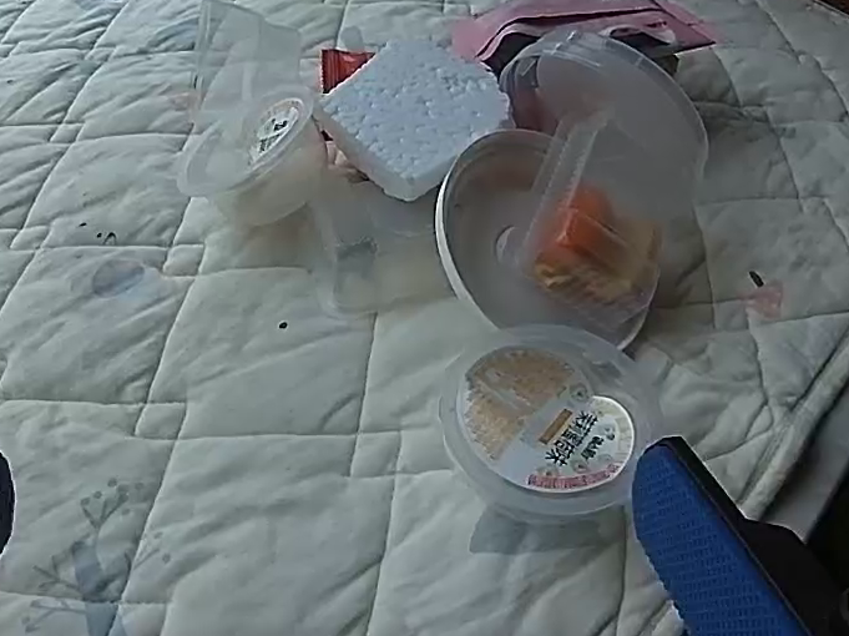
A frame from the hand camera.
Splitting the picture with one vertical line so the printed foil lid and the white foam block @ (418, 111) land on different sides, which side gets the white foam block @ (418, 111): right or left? left
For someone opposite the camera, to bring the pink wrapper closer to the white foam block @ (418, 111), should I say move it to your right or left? right
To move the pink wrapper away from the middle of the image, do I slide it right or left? right
